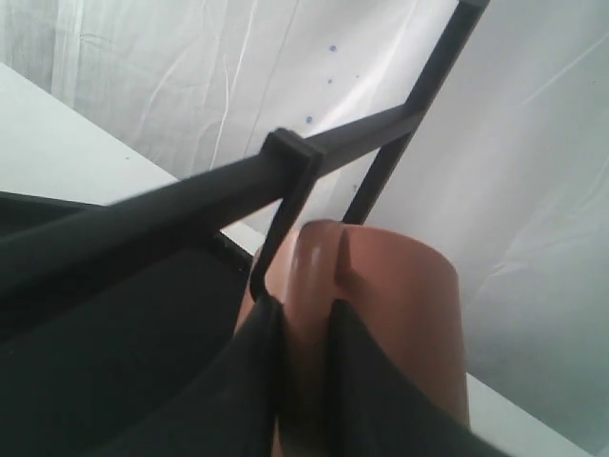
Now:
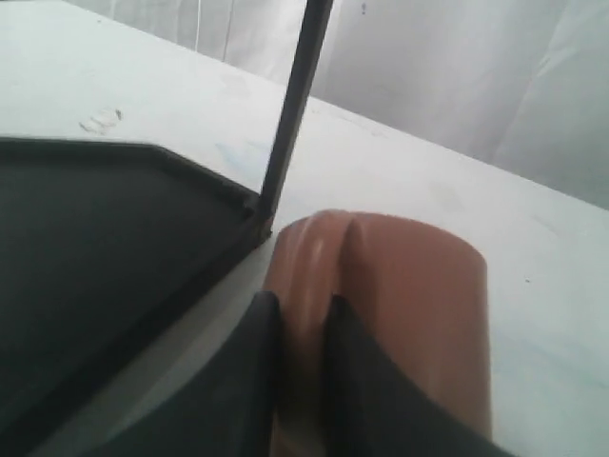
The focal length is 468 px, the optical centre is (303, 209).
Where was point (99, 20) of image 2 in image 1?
[128, 152]
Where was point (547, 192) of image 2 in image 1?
[482, 390]
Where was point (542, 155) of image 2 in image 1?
[489, 341]
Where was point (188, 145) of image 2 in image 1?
hidden
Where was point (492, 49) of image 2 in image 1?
[456, 248]
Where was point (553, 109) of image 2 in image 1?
[501, 308]
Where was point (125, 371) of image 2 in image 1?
out of view
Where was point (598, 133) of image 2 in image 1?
[536, 336]
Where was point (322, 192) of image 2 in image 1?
hidden
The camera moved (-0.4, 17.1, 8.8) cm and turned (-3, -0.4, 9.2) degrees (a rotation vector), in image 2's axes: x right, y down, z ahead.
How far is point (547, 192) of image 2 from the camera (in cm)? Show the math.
Same point in image 1: (482, 390)
Lens distortion: small
Corrected for the turn = (482, 390) rotated by (3, 0.4, -9.2) degrees = (507, 332)
Parallax in y = 332 − 192 = 140 px
Pixels from centre = 332 − 209 = 123 px
Depth = (focal length × move down − pixels from centre × move ahead) ÷ parallax = (468 × 17.1 − 123 × 8.8) ÷ 140 = (8002.8 − 1082.4) ÷ 140 = 6920.4 ÷ 140 = 49.4 cm
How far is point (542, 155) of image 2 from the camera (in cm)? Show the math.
Same point in image 1: (489, 341)
Lens distortion: small
Corrected for the turn = (489, 341) rotated by (3, 0.4, -9.2) degrees = (507, 284)
Parallax in y = 284 − 155 = 129 px
Pixels from centre = 284 − 209 = 75 px
Depth = (focal length × move down − pixels from centre × move ahead) ÷ parallax = (468 × 17.1 − 75 × 8.8) ÷ 129 = (8002.8 − 660) ÷ 129 = 7342.8 ÷ 129 = 56.9 cm
